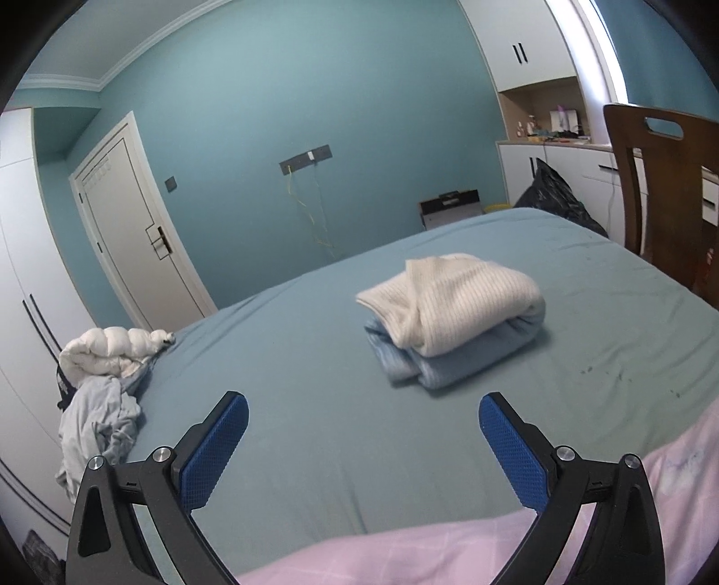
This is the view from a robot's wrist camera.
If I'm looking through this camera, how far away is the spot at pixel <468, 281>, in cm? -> Approximately 37.0 centimetres.
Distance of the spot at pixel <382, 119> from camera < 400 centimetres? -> yes
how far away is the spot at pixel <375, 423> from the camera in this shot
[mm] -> I'd estimate 370 millimetres.
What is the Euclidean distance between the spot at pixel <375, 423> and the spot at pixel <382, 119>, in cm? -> About 190.3 centimetres apart.
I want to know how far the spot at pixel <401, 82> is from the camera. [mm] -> I'd estimate 1439 millimetres.
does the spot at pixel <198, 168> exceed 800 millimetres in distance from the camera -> yes
